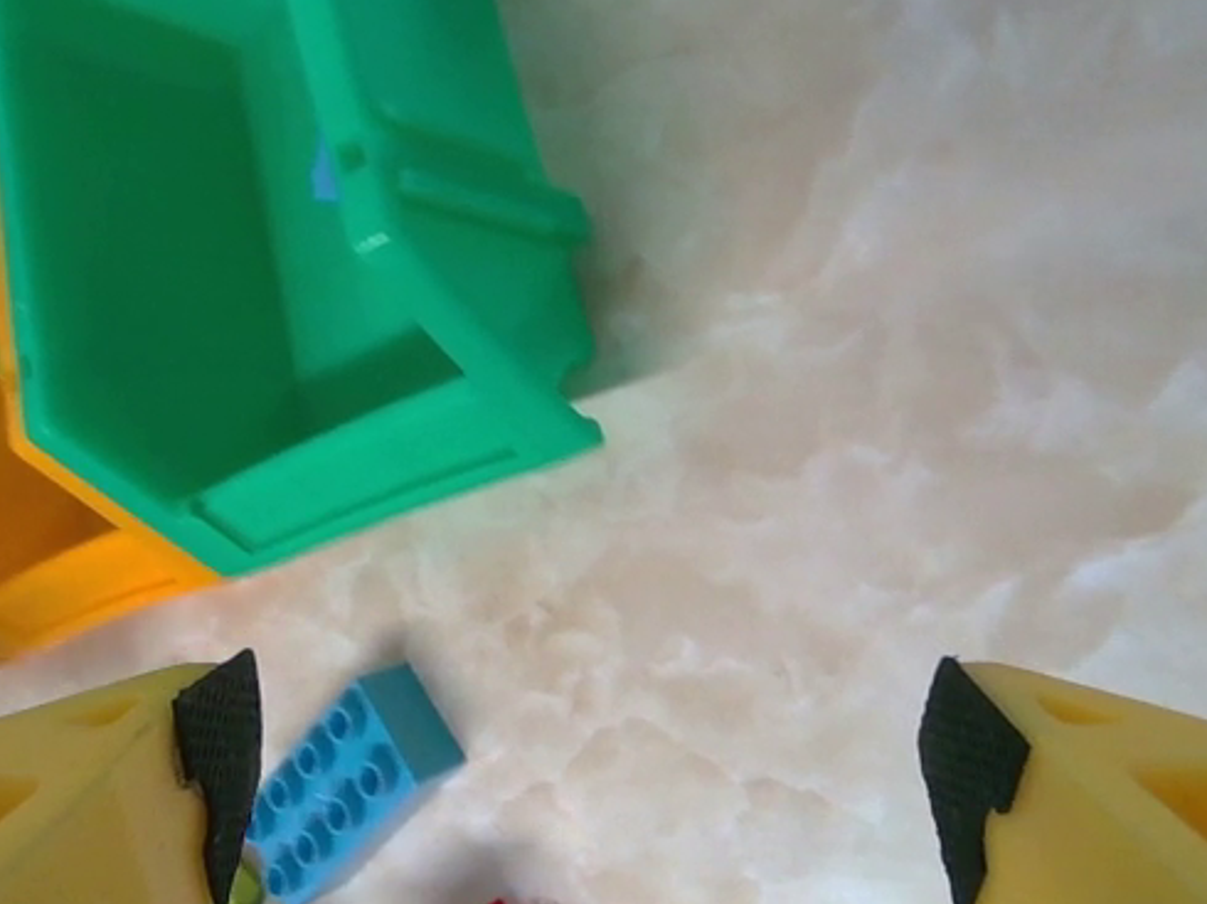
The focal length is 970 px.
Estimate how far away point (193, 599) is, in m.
0.317
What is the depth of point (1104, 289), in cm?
17.4
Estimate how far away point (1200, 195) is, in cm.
16.7
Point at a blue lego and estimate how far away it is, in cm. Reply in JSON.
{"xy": [380, 747], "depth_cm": 24.2}
